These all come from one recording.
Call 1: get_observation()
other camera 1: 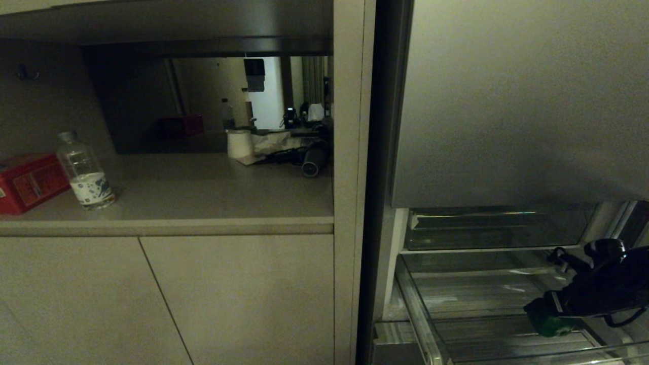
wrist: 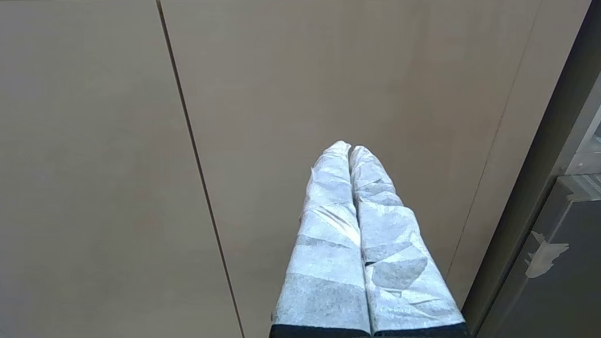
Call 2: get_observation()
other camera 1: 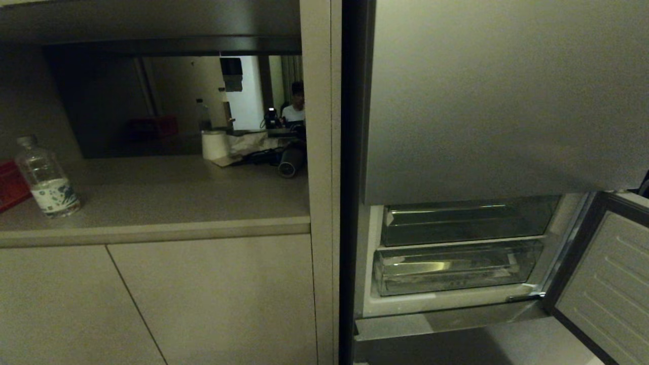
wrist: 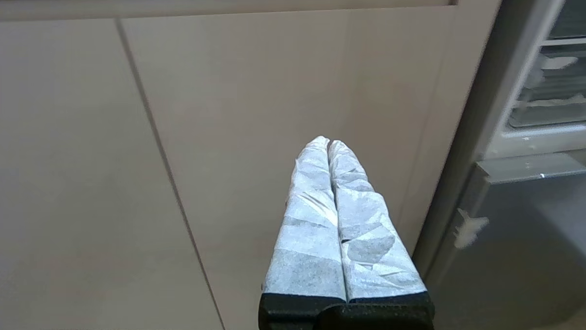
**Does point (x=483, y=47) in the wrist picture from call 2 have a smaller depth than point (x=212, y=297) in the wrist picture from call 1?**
yes

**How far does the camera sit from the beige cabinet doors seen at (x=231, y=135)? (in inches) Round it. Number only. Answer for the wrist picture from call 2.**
17

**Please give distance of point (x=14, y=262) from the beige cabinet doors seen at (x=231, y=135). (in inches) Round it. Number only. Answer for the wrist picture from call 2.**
18

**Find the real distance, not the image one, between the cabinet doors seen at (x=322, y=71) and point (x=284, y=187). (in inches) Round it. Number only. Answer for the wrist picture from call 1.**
7

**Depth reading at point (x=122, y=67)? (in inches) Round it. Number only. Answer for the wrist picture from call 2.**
14

